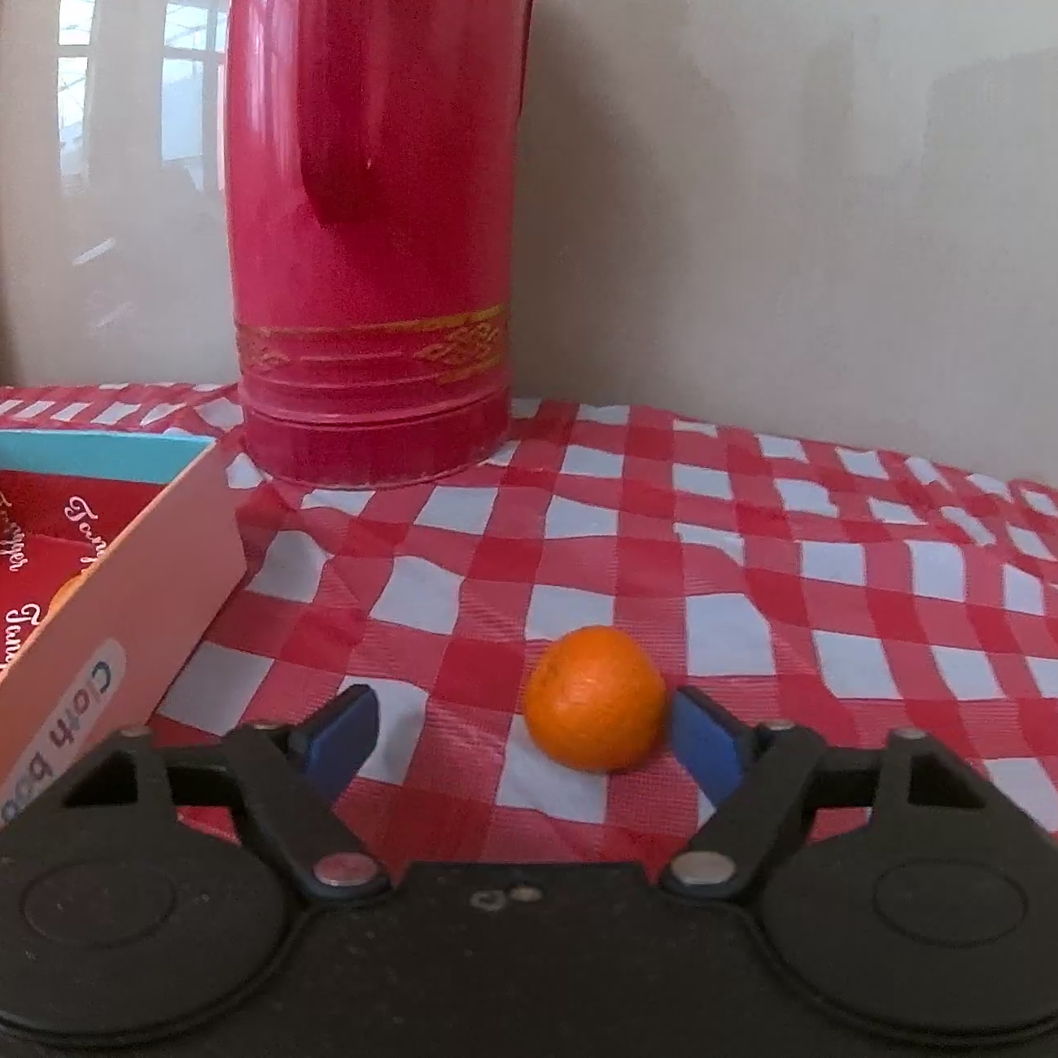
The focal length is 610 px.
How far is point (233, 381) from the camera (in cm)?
41.0
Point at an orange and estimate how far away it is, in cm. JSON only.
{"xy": [593, 696], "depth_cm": 14.1}
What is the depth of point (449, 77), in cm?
18.2
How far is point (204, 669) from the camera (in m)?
0.18
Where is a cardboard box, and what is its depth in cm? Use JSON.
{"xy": [60, 567], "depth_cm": 20.6}
